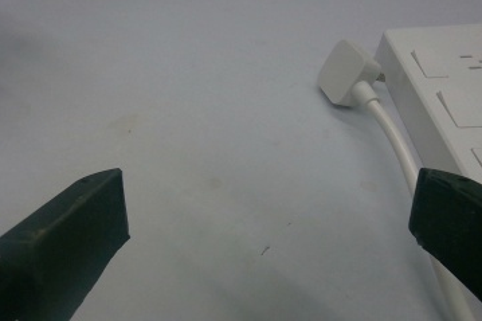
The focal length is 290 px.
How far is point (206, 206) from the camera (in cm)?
16.4
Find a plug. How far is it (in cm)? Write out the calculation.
Pixel: (344, 71)
Endpoints: (327, 97), (364, 52)
Size in the image = sqrt((364 - 327)**2 + (97 - 52)**2) = 58 px
Actual size ~ 3.7 cm
Depth = focal length * actual size / size in the image = 290 * 3.7 / 58 = 18.5 cm
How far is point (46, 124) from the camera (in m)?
0.218
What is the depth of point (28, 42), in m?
0.301
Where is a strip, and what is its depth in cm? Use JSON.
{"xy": [475, 93], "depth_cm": 17.2}
